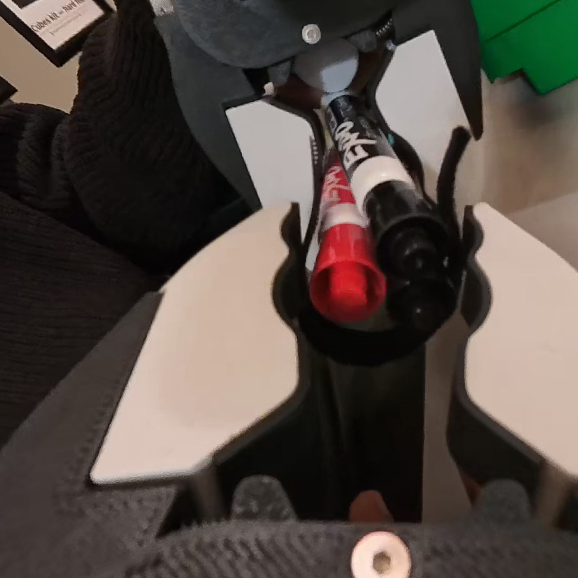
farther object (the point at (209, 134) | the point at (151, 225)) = point at (151, 225)
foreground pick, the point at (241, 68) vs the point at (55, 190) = point at (241, 68)
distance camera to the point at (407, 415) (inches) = 9.3
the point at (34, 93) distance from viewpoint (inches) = 120.0
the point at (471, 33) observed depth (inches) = 5.4
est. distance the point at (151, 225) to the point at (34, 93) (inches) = 126.5
